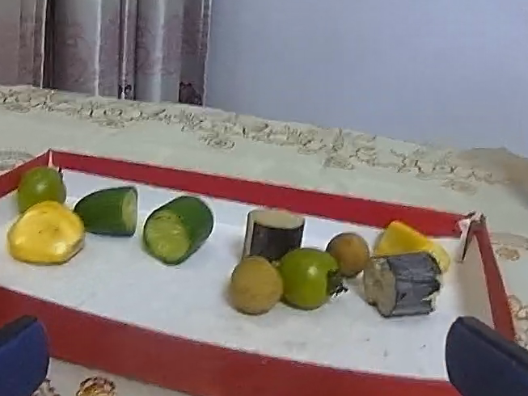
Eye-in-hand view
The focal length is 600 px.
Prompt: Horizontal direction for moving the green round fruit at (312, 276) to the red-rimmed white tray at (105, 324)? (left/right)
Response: left

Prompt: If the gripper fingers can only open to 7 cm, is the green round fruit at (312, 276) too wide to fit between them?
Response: No

